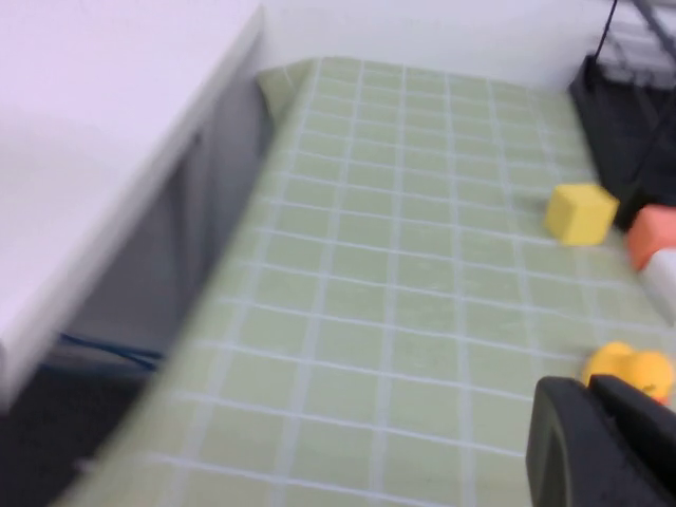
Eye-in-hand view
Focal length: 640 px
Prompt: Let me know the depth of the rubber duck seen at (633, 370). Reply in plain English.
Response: It's about 0.367 m away.

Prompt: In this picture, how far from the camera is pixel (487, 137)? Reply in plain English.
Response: I'd estimate 0.636 m.

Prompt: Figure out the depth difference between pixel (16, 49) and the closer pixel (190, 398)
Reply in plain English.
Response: 0.272 m behind.

